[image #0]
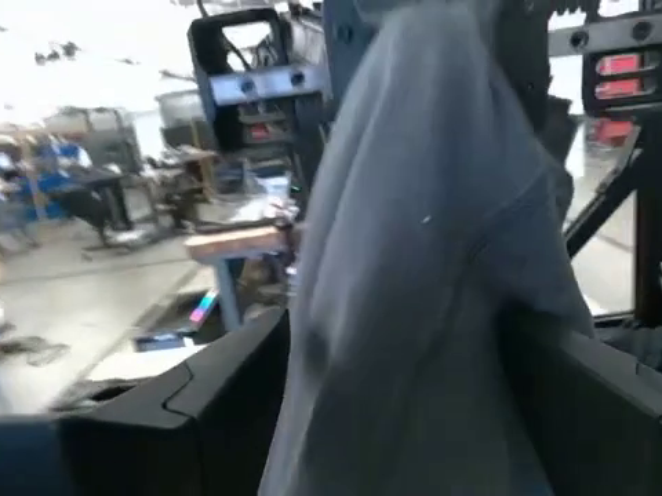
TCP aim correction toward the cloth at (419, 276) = Right: 2 millimetres, then up: 20 millimetres.
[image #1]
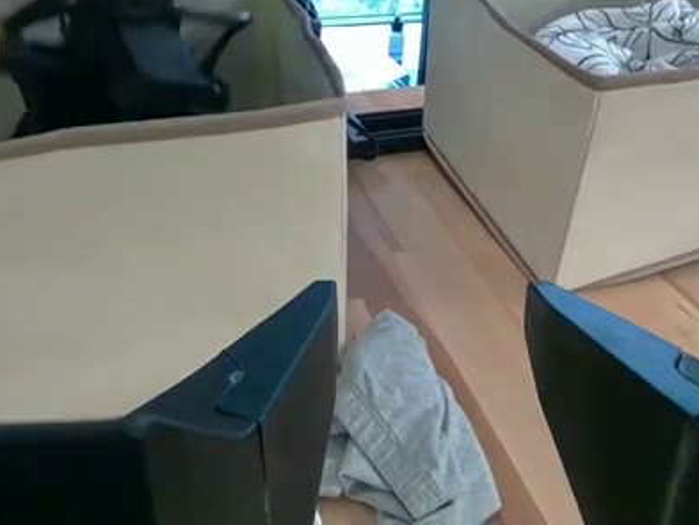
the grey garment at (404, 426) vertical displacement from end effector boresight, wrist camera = Down: 193 millimetres.
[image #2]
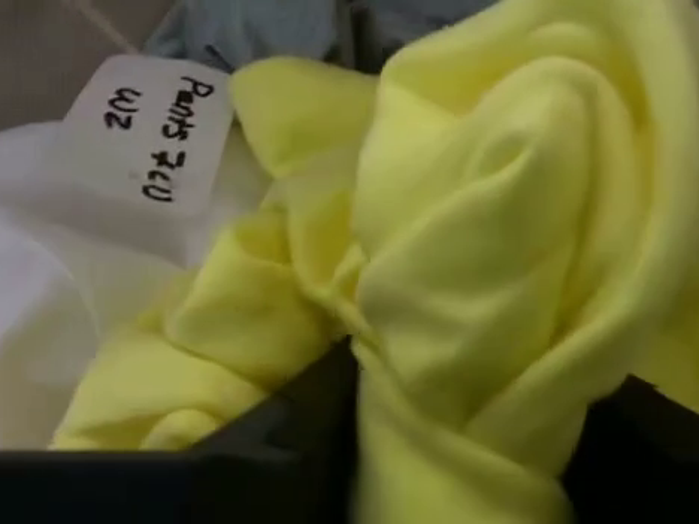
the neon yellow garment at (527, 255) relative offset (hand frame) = Right: 7 millimetres, then up: 34 millimetres, then back: 30 millimetres.
